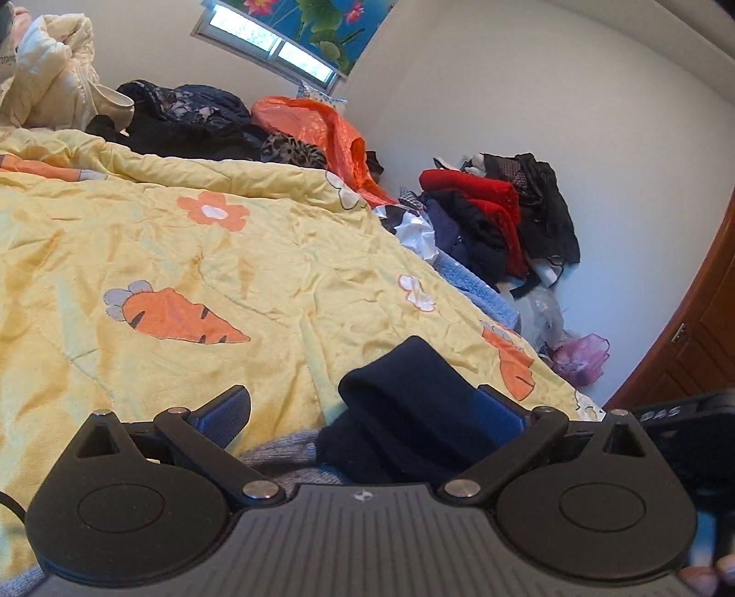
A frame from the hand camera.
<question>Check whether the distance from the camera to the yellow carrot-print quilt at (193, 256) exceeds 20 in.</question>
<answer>No.</answer>
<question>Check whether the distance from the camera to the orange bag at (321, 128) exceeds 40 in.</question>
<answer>No.</answer>
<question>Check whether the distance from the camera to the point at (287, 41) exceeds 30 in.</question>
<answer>Yes.</answer>
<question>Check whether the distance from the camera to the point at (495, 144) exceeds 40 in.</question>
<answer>Yes.</answer>
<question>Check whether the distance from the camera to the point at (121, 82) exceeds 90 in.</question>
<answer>No.</answer>
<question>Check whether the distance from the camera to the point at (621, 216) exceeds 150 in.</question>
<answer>No.</answer>
